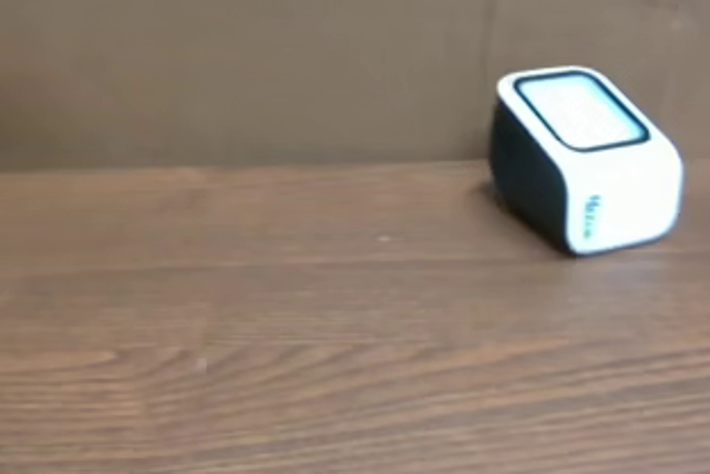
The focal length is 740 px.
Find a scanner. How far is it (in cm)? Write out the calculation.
Location: (586, 157)
Endpoints: (488, 161), (681, 161)
Apparent size = 681 - 488 = 193 px
Actual size ≈ 12.5 cm
Distance from the camera = focal length * actual size / apparent size = 740 * 12.5 / 193 = 47.9 cm
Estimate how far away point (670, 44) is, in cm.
58.2
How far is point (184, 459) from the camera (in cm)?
33.5
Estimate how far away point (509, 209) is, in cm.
54.2
